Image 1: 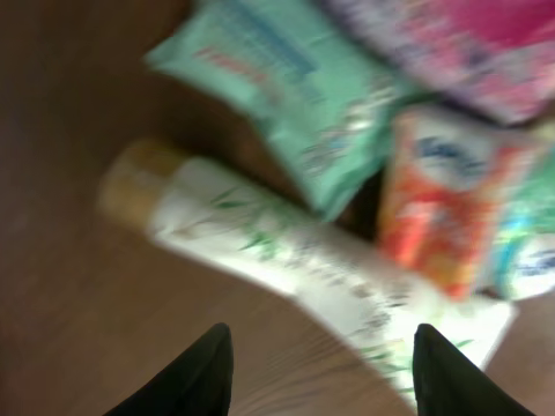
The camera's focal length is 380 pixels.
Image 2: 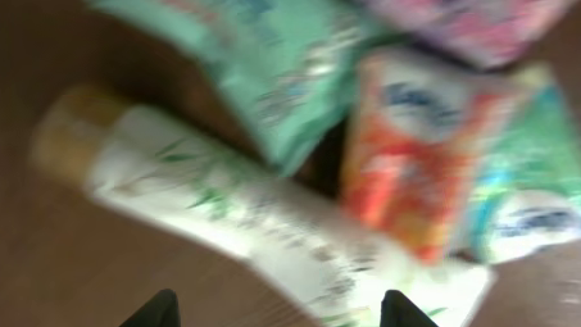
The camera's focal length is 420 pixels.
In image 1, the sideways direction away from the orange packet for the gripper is left.
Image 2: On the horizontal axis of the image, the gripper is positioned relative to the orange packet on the left.
